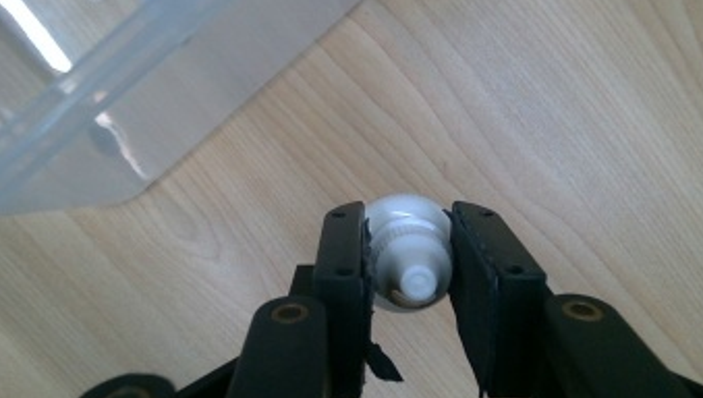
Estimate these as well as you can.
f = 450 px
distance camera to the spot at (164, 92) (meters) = 0.197
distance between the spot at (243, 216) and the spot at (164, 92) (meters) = 0.063
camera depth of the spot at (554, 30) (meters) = 0.201
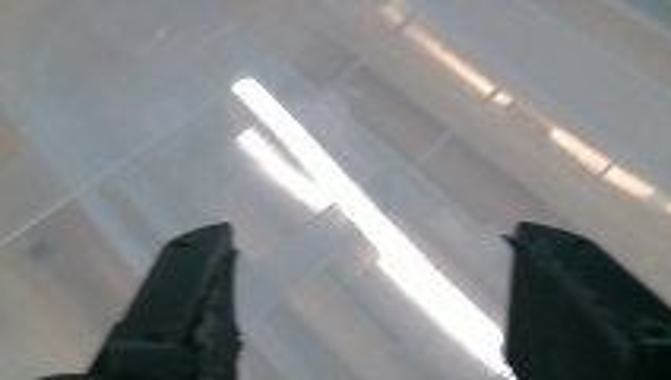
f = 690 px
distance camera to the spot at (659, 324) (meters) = 0.071
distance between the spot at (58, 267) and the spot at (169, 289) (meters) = 0.309
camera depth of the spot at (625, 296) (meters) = 0.078
